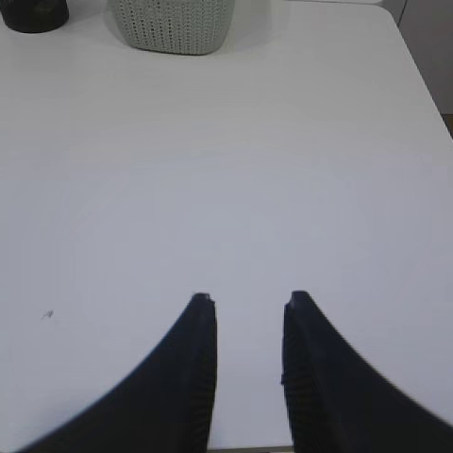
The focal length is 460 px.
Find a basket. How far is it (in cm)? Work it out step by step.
Location: (191, 27)
Opposite edges: (118, 27), (228, 27)
Size in pixels = 228 - 118 = 110 px
Physical size ≈ 13.0 cm
Distance from the camera = focal length * physical size / size in pixels = 460 * 13.0 / 110 = 54.4 cm
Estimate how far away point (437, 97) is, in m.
1.590
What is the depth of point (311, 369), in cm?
8.3
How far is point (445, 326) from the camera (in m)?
0.368
